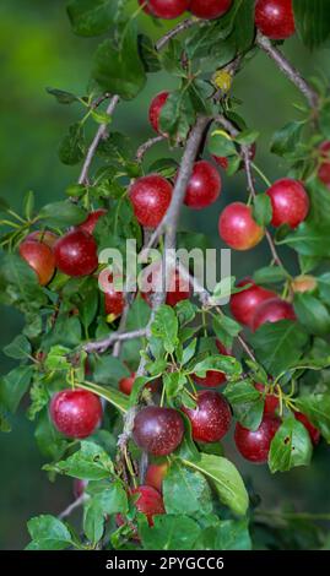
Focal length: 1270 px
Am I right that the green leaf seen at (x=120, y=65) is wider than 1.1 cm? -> Yes.
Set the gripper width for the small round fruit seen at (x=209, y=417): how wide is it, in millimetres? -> 28 mm.
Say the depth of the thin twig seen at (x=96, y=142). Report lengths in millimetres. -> 741 mm.
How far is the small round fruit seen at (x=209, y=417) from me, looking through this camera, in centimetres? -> 68.6 cm.
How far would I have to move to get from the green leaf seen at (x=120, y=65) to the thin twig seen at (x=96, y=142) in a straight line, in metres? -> 0.091 m.
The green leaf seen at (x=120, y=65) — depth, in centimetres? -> 65.7 cm.
